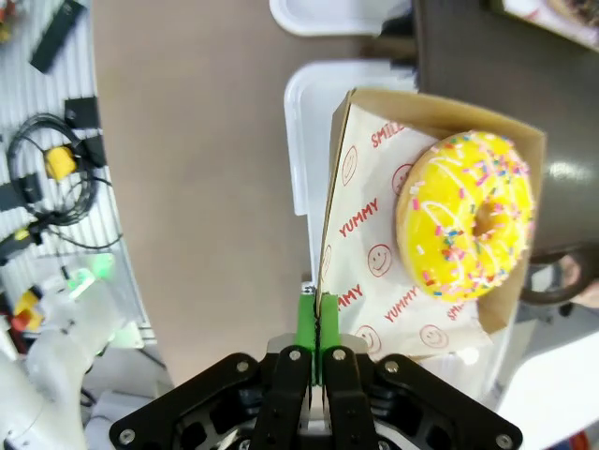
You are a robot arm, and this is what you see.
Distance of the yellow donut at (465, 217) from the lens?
5.4 inches, roughly.
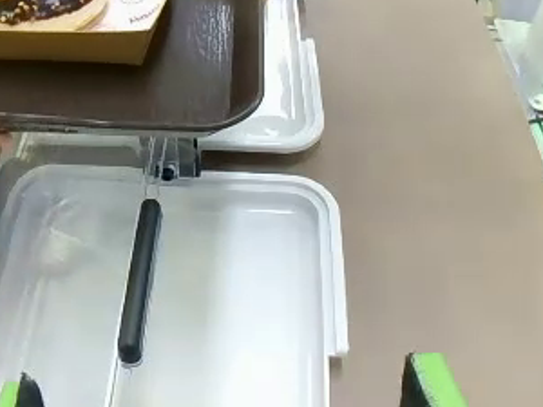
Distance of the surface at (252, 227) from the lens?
23.2 inches, roughly.
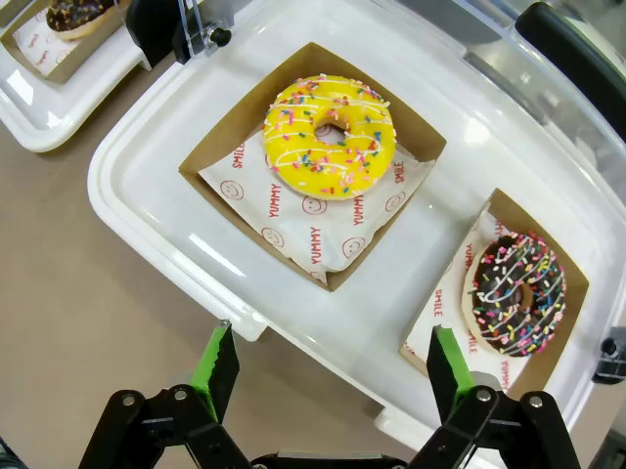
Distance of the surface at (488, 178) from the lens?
10.9 inches, roughly.
